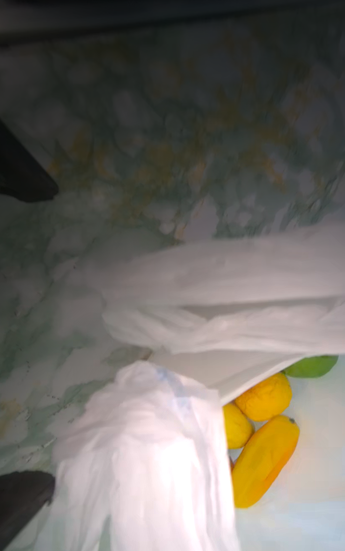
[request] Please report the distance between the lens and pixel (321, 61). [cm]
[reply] 33.8
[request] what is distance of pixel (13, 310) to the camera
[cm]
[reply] 21.1
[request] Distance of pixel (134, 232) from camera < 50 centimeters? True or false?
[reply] True.
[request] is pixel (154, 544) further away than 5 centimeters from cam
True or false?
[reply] True.
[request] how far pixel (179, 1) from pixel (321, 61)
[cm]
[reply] 17.1
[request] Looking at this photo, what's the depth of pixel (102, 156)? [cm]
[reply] 23.2
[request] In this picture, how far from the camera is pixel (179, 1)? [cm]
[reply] 24.8
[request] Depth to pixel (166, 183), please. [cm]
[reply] 26.0
